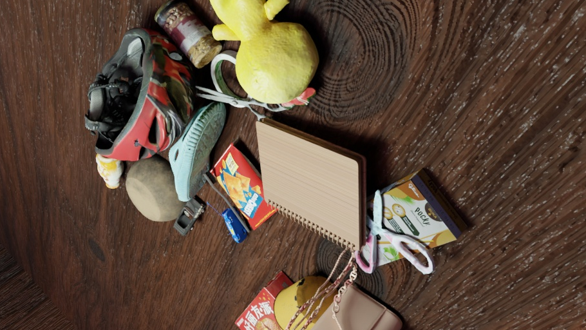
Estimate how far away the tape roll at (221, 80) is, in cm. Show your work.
Endpoints: (232, 50), (249, 104)
Physical span: about 9.2 cm
Span in the image = sqrt((249 - 232)^2 + (104 - 50)^2) = 57 px
Focal length: about 590 px
Distance from the camera = focal length * physical span / span in the image = 590 * 9.2 / 57 = 95.2 cm
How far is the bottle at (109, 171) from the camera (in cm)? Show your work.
Endpoints: (109, 158), (109, 188)
Physical span: about 7.4 cm
Span in the image = 188 - 158 = 30 px
Distance from the camera = focal length * physical span / span in the image = 590 * 7.4 / 30 = 145.5 cm
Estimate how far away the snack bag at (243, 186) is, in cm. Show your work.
Endpoints: (222, 155), (268, 218)
Physical span: about 14.7 cm
Span in the image = sqrt((268 - 222)^2 + (218 - 155)^2) = 78 px
Distance from the camera = focal length * physical span / span in the image = 590 * 14.7 / 78 = 111.2 cm
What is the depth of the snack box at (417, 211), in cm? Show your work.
Endpoints: (378, 253), (465, 224)
Physical span: about 13.7 cm
Span in the image = sqrt((465 - 378)^2 + (253 - 224)^2) = 92 px
Distance from the camera = focal length * physical span / span in the image = 590 * 13.7 / 92 = 87.9 cm
